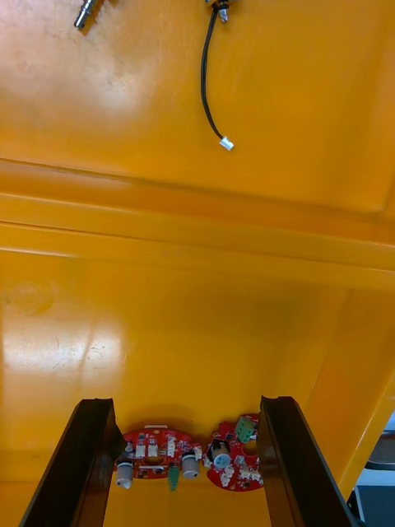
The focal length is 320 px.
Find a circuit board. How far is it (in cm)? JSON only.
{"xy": [242, 471], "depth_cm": 31.6}
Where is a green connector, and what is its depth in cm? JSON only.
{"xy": [244, 429], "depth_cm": 29.9}
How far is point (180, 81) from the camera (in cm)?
19.9
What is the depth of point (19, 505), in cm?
29.5
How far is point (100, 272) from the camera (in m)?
0.239
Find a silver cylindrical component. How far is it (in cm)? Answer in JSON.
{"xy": [123, 473], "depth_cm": 29.1}
